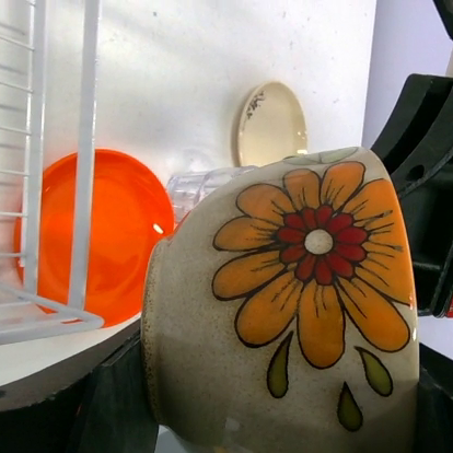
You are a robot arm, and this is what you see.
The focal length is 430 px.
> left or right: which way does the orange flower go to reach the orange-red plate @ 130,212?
Left.
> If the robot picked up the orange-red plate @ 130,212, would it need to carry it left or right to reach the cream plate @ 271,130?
Right.
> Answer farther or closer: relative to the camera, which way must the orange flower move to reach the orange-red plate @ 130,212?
Farther.
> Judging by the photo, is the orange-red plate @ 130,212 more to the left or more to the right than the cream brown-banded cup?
Left.
